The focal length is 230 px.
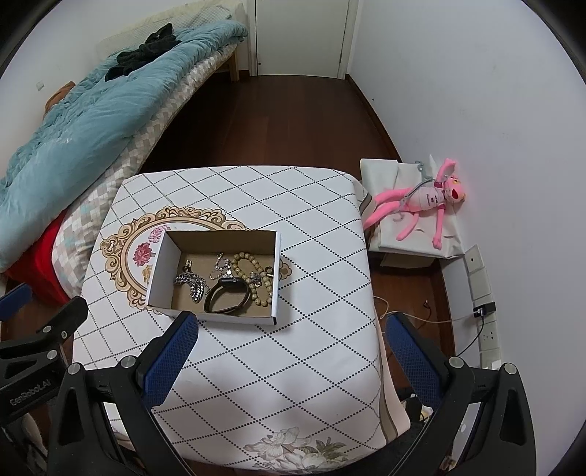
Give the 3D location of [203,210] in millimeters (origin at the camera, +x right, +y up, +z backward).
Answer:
(-171, 74, -414)

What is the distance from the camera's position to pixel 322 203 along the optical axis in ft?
1.415

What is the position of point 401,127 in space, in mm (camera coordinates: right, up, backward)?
(604, 667, -1007)

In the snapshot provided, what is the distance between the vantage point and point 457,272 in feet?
2.195

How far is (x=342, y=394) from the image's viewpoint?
10.87 inches

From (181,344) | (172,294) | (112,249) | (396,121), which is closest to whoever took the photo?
(181,344)

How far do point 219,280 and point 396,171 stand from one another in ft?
2.671

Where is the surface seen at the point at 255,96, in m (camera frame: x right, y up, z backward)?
(-0.290, 1.214, -1.493)

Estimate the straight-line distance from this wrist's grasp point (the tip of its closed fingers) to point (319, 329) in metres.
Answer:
0.216

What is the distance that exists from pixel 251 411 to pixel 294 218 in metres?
0.333

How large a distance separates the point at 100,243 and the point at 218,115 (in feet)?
4.432

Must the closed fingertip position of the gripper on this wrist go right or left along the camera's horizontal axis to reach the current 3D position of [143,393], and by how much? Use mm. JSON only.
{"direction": "left", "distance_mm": 52}

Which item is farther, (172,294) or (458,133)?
(458,133)

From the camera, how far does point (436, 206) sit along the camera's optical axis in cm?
68.5

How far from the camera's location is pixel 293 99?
148.3 centimetres

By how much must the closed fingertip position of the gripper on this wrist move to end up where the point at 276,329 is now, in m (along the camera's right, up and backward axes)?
(-0.023, -0.083, -0.192)

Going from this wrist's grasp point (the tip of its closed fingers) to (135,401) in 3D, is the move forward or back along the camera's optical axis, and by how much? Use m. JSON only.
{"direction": "back", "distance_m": 0.085}

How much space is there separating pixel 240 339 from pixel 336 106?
173.3cm

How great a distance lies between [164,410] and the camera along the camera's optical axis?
244 mm

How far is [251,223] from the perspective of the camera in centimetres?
40.4

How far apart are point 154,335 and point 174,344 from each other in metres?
0.298

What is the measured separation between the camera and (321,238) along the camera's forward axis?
15.53 inches

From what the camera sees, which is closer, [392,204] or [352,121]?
[392,204]

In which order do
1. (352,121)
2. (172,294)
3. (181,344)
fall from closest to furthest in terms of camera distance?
(181,344) < (172,294) < (352,121)

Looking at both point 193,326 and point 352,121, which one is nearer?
point 193,326

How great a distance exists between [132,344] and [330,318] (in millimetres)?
337

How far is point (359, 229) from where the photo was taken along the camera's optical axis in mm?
407
